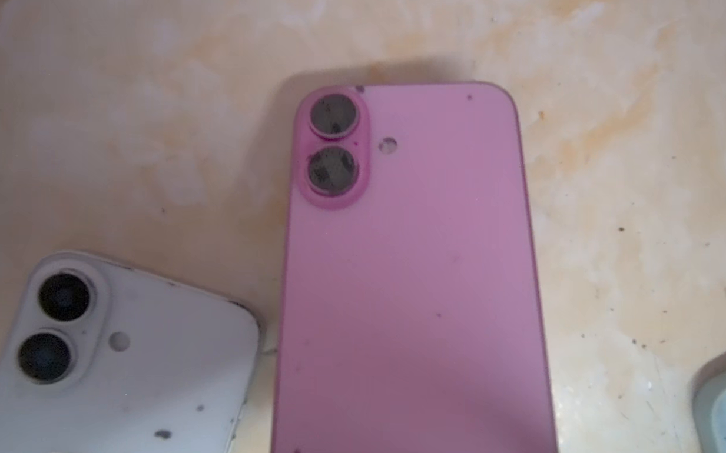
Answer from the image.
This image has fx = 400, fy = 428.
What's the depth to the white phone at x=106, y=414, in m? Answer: I'd estimate 0.136 metres.
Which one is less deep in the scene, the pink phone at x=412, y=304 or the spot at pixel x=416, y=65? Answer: That's the pink phone at x=412, y=304.
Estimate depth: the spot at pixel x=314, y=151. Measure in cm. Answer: The depth is 12.6 centimetres.
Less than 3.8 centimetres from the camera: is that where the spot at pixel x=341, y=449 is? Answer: No
